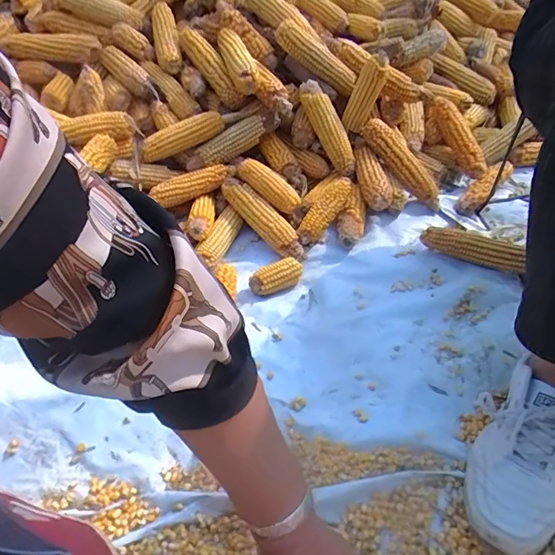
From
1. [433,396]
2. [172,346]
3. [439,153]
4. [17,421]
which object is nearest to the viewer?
[172,346]

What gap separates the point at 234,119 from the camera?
2.811ft

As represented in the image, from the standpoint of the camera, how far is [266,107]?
816 millimetres

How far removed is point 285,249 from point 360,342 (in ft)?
0.719

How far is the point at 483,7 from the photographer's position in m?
1.057

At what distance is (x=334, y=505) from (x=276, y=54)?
0.780 meters

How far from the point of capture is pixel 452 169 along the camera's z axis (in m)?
0.926

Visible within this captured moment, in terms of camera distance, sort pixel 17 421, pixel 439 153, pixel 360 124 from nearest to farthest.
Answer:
pixel 17 421
pixel 360 124
pixel 439 153

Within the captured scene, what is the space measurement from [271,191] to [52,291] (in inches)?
24.12

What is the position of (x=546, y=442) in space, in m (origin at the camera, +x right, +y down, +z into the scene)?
(0.262, 0.161, 0.438)

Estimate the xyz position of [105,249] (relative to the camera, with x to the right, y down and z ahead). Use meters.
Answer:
(-0.089, -0.015, 0.233)

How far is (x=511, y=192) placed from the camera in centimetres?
92.7

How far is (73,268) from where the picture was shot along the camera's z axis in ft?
0.724

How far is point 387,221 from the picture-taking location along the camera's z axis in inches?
32.35

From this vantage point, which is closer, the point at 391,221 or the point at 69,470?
the point at 69,470

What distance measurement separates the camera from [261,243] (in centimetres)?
82.1

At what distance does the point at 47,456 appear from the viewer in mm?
592

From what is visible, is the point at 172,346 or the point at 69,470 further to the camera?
the point at 69,470

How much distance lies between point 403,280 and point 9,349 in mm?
641

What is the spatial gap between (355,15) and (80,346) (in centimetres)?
87.4

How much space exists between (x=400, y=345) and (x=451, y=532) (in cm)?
24.5

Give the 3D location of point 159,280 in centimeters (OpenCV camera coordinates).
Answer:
(-7.1, 0.2, 27.0)

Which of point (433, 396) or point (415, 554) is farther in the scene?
point (433, 396)
